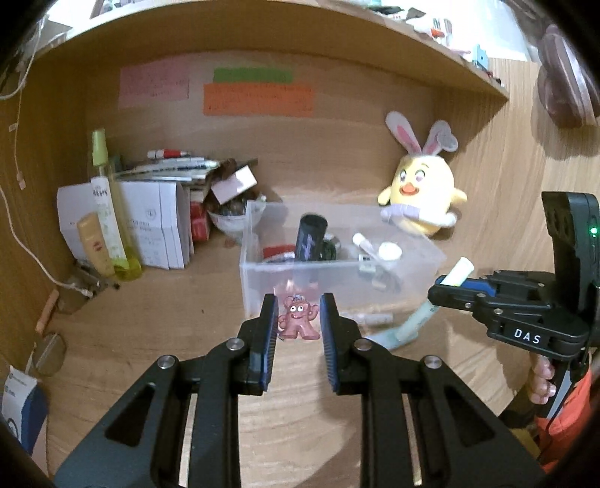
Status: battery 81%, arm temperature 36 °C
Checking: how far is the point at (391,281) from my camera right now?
26.4 centimeters
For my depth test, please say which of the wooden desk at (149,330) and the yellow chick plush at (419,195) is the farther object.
The yellow chick plush
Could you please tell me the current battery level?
The battery level is 81%.
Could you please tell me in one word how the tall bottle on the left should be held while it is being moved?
Upright
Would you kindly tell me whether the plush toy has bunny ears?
Yes, it has bunny ears.
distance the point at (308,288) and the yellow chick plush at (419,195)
30.8 centimeters
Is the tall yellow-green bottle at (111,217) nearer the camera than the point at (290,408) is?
No
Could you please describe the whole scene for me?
A wooden desk with a shelf above it holds a clear plastic bin of small items, with papers and bottles on the left and a plush toy on the right. Two black gripper jaws reach in from the bottom, near a small pink figure. At the right, a person's hand holds another black gripper marked DAS, next to a pale tube-shaped object.
